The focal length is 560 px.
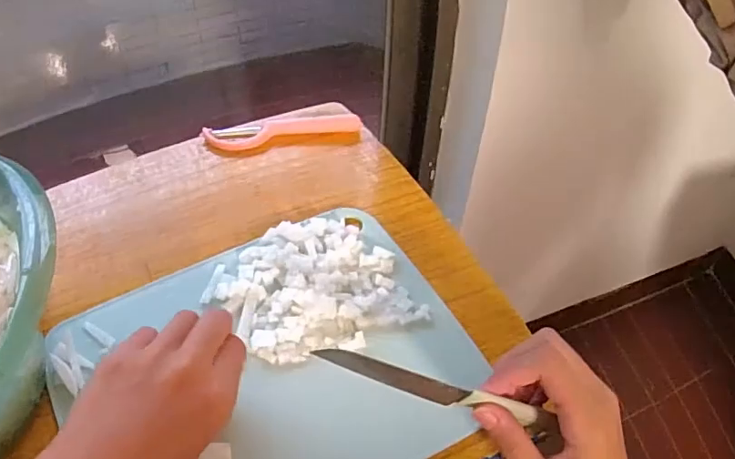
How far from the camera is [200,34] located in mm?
1996

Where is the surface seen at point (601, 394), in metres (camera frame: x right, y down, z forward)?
(0.137, 0.081, 0.289)

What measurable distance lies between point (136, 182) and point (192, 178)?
0.053m

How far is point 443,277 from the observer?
44.5 centimetres

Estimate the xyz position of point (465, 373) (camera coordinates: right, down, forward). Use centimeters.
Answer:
(7.1, 9.6, 38.3)

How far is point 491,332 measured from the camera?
41.6cm

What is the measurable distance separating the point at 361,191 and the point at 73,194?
271 mm

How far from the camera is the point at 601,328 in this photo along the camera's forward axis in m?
1.481

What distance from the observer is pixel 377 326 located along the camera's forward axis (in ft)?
1.318

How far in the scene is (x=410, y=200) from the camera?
0.507 metres

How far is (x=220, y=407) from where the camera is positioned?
27.7cm

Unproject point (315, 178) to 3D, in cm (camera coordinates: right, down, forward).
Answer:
(-4.6, -4.7, 51.8)

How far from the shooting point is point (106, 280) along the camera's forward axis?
414mm

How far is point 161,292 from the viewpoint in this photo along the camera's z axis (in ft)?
1.340
